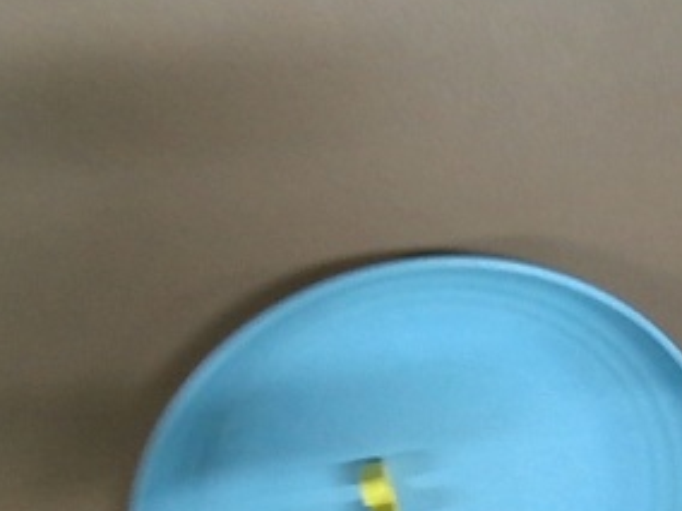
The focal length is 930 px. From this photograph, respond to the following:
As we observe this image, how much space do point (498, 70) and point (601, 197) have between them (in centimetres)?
5.2

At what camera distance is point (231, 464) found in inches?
12.00

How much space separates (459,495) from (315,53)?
0.15 meters

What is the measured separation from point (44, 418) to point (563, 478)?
0.566ft

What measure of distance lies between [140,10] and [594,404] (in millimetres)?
186

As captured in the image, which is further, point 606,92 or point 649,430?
point 649,430

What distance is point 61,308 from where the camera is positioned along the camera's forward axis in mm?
296

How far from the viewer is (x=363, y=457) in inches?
12.11

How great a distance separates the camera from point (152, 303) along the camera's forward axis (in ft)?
0.97

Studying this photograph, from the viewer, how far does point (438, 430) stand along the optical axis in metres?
0.31

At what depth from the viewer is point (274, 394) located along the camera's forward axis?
29.9cm

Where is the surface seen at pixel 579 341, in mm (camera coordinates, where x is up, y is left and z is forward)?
(-28, -77, 294)

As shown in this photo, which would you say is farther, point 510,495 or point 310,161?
point 510,495

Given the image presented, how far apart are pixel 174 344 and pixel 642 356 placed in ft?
0.49

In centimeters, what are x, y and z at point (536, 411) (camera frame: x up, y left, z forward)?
(-5.2, -6.6, 30.4)

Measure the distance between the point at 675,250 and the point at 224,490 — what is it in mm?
167

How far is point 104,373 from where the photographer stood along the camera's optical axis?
302 millimetres

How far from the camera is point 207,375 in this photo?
0.28 meters

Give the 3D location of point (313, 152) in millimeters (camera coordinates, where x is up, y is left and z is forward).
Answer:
(31, 8, 285)

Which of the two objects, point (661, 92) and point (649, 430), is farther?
point (649, 430)

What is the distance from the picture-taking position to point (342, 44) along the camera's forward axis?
276 millimetres
